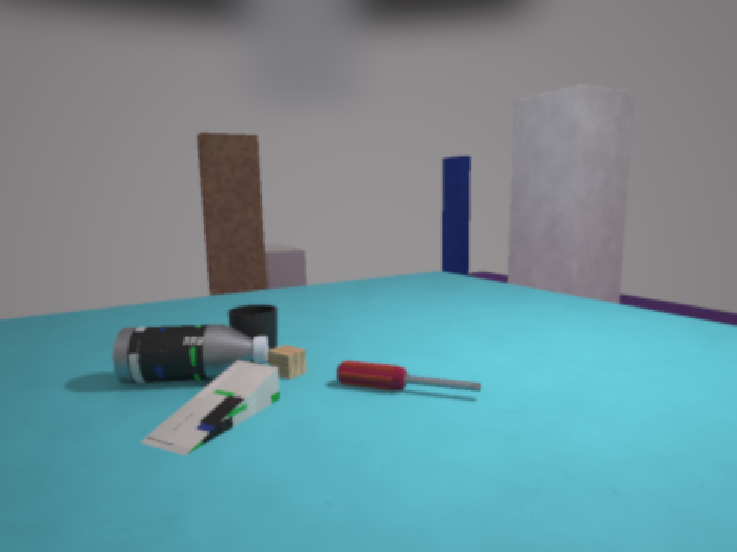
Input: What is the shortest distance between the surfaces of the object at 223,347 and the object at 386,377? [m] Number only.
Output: 0.086
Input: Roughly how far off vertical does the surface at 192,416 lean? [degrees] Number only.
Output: 75
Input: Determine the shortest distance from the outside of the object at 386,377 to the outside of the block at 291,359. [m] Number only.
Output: 0.052
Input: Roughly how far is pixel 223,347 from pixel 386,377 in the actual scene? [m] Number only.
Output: 0.183
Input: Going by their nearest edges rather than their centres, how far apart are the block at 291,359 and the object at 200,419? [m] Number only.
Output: 0.050
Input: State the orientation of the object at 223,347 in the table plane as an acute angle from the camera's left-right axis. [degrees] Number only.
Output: 4
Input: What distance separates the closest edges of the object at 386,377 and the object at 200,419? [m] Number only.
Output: 0.066
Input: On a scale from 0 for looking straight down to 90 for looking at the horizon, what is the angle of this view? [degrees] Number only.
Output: 81
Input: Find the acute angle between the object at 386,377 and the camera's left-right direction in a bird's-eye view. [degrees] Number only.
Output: 20
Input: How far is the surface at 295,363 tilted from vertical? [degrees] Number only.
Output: 0
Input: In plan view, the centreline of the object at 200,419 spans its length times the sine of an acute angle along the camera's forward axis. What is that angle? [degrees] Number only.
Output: 63
